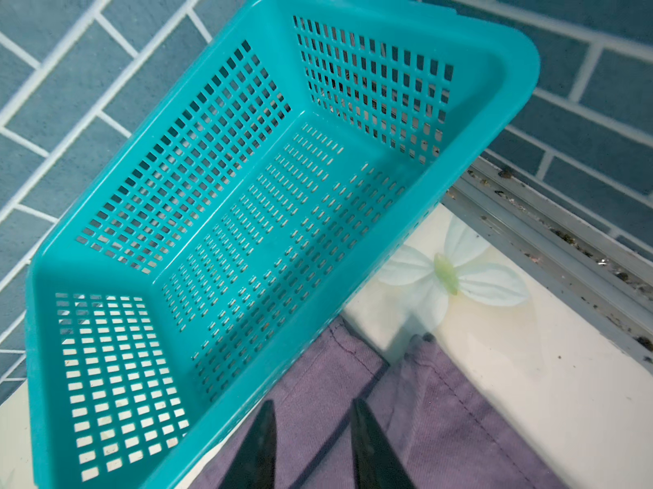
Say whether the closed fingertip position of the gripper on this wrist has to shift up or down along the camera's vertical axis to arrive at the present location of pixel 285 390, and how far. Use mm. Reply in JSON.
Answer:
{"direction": "down", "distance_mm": 62}

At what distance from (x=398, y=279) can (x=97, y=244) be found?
29.9 centimetres

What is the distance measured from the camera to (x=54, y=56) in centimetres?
20.9

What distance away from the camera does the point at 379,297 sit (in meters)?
0.229

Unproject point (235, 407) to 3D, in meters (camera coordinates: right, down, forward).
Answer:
(-0.043, 0.072, 0.125)

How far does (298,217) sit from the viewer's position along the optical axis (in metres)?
0.281

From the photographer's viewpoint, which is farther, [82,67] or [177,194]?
[177,194]

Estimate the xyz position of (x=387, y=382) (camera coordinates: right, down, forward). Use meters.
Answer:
(0.044, 0.093, 0.202)

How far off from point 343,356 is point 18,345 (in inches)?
17.89

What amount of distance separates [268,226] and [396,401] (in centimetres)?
19.0

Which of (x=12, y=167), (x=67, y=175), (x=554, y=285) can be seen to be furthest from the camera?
(x=67, y=175)

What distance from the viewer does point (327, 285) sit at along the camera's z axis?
0.129m

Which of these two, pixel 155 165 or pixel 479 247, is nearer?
pixel 479 247

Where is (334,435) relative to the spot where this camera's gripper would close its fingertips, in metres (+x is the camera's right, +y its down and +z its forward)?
(0.012, 0.080, 0.109)

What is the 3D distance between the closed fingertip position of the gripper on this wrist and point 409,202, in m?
0.091

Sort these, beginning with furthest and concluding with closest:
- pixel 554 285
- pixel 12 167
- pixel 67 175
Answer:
pixel 67 175 > pixel 12 167 > pixel 554 285

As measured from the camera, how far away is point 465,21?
0.155 meters

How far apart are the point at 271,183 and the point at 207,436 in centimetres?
23.8

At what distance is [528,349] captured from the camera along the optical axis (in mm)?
186

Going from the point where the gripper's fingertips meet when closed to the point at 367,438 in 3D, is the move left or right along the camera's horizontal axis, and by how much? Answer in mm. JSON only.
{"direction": "right", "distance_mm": 18}

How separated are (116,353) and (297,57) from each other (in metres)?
0.314

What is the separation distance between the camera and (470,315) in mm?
204

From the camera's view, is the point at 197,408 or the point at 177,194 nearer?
the point at 197,408

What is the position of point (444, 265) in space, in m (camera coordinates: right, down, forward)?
(0.090, 0.016, 0.221)

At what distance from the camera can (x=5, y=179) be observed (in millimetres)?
235

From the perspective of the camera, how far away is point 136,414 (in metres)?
0.206

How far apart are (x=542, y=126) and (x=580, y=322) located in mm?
127
